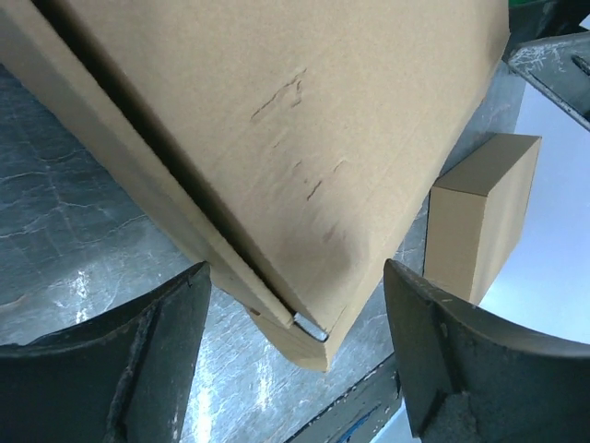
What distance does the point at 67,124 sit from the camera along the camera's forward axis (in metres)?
0.12

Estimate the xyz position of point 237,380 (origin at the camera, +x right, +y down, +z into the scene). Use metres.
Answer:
(-0.042, 0.105, 0.238)

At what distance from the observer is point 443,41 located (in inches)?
7.35

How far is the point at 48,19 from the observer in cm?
7.4

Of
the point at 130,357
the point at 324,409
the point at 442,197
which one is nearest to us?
the point at 130,357

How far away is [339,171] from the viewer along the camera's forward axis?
0.14 meters

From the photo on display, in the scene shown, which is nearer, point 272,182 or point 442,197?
point 272,182

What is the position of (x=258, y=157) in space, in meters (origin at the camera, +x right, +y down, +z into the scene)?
(-0.013, -0.020, 0.109)

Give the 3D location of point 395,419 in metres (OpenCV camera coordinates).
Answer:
(0.137, 0.286, 0.520)

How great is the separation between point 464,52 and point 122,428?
0.24 m

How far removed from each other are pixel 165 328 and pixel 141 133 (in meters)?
0.05

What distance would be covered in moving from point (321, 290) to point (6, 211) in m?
0.12

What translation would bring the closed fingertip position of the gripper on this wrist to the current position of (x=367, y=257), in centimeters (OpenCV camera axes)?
(3.2, -0.3, 1.4)

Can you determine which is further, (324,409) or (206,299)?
(324,409)

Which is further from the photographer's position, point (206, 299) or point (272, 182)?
point (206, 299)

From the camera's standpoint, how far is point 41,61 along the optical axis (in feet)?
0.25

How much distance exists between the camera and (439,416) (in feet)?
0.30

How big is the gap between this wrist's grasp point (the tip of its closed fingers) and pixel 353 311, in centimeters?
3.8

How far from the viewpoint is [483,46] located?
0.757ft

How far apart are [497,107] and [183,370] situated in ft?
1.92

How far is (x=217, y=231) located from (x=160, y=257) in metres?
0.07

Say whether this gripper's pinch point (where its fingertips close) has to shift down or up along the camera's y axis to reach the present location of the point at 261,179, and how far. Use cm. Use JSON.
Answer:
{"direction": "up", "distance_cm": 3.3}

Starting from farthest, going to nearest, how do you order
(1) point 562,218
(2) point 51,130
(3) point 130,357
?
(1) point 562,218 → (2) point 51,130 → (3) point 130,357

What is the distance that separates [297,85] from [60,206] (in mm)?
99

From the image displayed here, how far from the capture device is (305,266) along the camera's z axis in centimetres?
13.2

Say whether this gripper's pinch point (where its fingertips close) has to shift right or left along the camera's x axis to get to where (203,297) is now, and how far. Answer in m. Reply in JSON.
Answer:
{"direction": "left", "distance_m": 0.035}

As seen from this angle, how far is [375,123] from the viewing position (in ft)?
0.50
